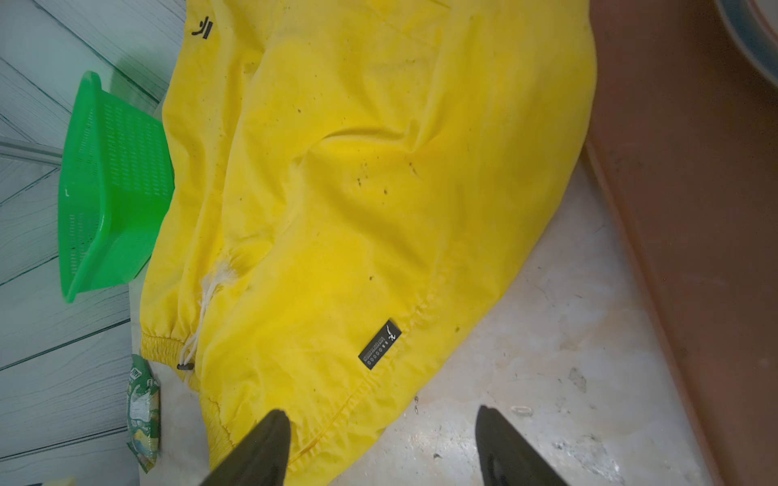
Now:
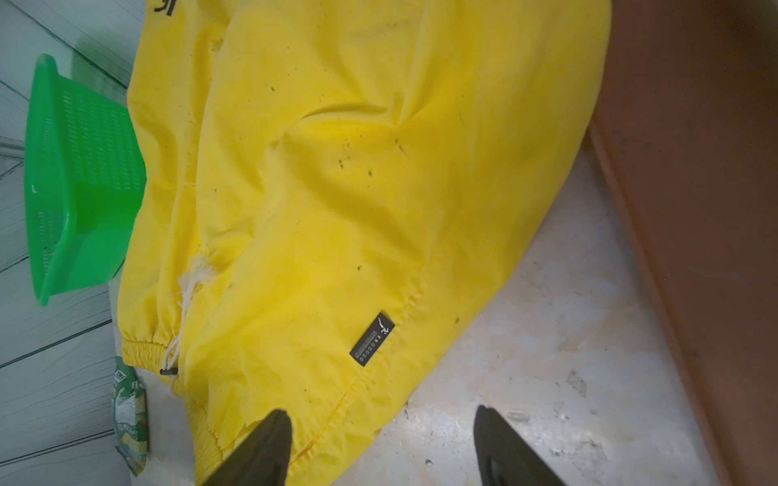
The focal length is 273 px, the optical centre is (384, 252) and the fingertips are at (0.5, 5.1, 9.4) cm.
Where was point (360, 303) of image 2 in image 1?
[370, 311]
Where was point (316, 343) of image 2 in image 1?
[327, 346]
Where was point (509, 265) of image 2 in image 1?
[506, 280]
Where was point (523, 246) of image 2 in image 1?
[519, 262]
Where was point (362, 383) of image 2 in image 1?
[368, 385]
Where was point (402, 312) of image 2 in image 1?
[409, 320]
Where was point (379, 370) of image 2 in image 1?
[384, 374]
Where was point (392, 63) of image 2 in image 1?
[410, 95]
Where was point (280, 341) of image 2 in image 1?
[293, 343]
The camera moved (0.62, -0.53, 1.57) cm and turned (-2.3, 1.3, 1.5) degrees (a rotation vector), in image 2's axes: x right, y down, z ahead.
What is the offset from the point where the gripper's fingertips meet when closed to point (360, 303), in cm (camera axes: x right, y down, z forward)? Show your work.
In image 1: (370, 311)
Lens distortion: small
Corrected for the turn = (370, 311) rotated by (2.3, -1.3, -1.5) degrees = (365, 300)
Disparity in x = 365 - 360 = 5 px, too small to triangulate
Estimated depth ≈ 18.5 cm
Right of the camera ≈ -1.7 cm
Down from the camera ≈ 3.2 cm
From the fingertips = (right, down, depth) - fingertips = (-1.7, 3.2, 18.5) - (0.5, 5.1, 9.4) = (-2.2, -1.9, 9.1) cm
Would closing now pinch that exact spot? no
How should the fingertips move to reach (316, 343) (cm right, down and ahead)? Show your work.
In image 1: (327, 346)
Lens distortion: small
Corrected for the turn = (327, 346) rotated by (2.3, -1.3, -1.5) degrees = (324, 336)
Disparity in x = 324 - 316 = 8 px, too small to triangulate
Estimated depth ≈ 20.9 cm
Right of the camera ≈ -5.2 cm
Down from the camera ≈ 6.5 cm
From the fingertips = (right, down, depth) - fingertips = (-5.2, 6.5, 20.9) - (0.5, 5.1, 9.4) = (-5.7, 1.4, 11.5) cm
Would closing now pinch that exact spot? no
